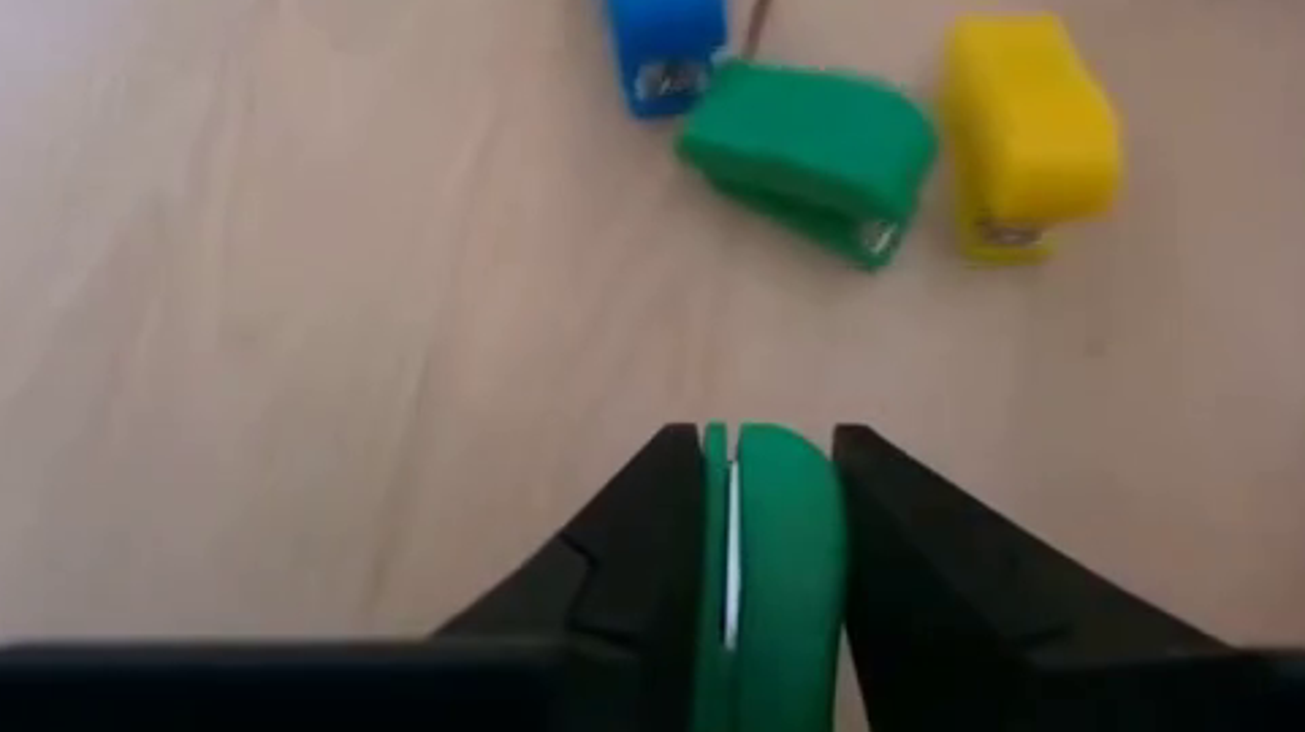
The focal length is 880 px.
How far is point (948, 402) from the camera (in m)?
0.139
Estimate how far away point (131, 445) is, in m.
0.135
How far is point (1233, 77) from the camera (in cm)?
15.6
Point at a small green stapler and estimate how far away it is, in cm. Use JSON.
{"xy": [771, 605], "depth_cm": 8.3}
